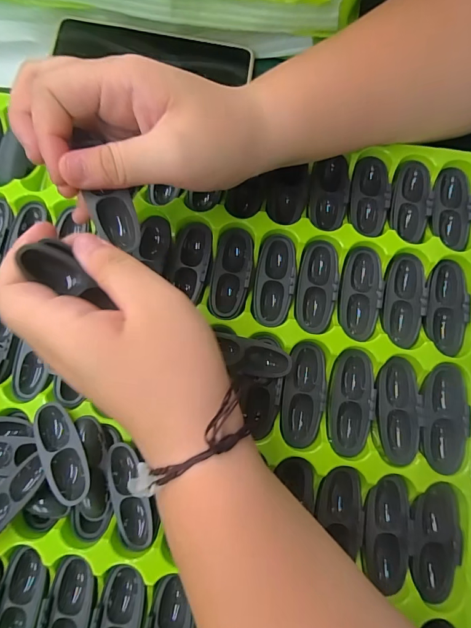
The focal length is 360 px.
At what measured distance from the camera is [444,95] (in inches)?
9.42

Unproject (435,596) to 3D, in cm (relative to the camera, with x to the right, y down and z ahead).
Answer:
(12.1, 17.0, 21.6)

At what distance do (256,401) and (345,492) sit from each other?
0.082 m

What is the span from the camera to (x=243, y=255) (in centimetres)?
26.3

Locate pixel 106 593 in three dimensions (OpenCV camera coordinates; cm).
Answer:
(-7.7, 16.8, 21.5)

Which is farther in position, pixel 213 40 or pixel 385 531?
pixel 213 40

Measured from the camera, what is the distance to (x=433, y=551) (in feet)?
0.726

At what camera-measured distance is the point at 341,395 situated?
0.243m

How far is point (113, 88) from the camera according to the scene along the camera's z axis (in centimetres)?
16.9

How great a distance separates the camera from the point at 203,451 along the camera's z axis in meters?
0.147

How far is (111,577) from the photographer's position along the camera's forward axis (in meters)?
0.218

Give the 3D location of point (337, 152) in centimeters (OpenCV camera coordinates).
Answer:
(7.1, -11.2, 25.0)

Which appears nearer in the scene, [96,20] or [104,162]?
[104,162]

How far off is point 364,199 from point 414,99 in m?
0.068

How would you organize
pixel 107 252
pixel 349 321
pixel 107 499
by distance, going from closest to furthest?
pixel 107 252, pixel 107 499, pixel 349 321

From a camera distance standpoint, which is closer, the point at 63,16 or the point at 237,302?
the point at 237,302

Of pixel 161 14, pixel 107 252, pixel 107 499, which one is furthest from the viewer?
pixel 161 14

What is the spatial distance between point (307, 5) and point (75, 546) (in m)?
0.402

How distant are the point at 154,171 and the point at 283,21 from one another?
199mm

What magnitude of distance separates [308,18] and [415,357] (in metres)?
0.266

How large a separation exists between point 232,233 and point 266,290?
1.91 inches

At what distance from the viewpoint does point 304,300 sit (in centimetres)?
25.6

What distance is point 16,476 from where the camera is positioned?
21.7cm
